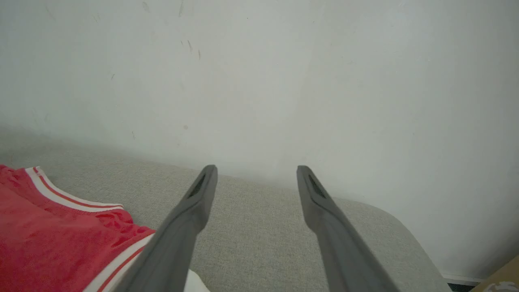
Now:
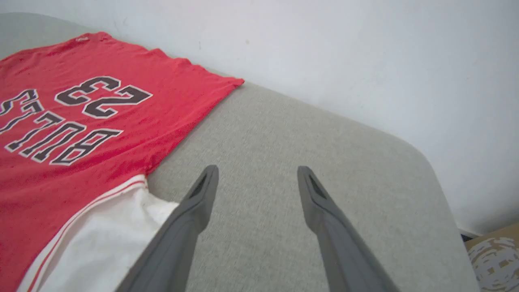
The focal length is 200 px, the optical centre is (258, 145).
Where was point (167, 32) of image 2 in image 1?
[94, 125]
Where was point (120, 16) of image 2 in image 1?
[39, 114]
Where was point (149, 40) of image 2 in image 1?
[73, 135]
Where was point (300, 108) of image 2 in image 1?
[250, 195]
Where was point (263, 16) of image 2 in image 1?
[197, 101]
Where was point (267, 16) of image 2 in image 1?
[201, 101]
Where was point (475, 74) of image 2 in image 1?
[416, 128]
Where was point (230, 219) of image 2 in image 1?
out of view
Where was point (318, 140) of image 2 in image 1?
[275, 240]
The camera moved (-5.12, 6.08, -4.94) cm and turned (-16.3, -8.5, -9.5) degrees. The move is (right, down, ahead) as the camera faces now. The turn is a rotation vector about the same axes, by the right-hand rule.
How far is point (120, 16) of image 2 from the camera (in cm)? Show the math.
Same point in image 1: (39, 114)
Lens distortion: too large to triangulate
Depth by eye ~ 52.6 cm
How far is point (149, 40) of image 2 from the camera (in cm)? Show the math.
Same point in image 1: (73, 135)
Lens distortion: too large to triangulate
Depth by eye ~ 54.9 cm
